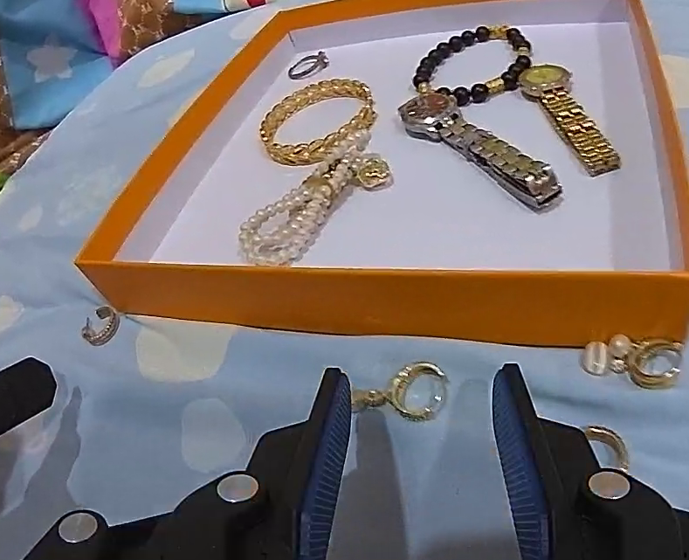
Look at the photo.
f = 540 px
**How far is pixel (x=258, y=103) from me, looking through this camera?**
about 29.0 cm

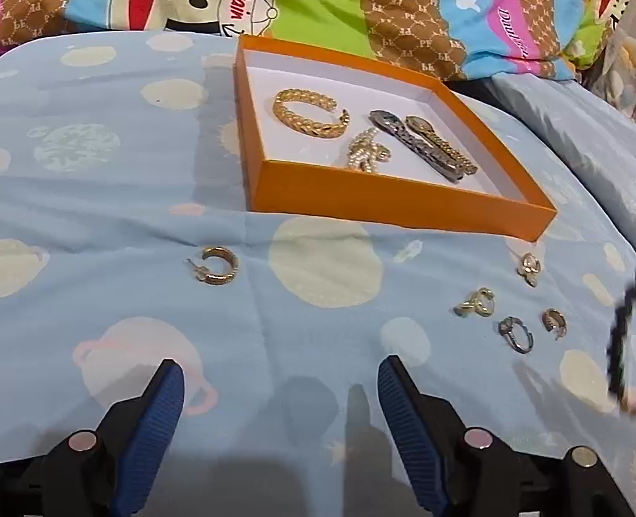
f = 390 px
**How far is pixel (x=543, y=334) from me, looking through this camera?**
about 19.0 cm

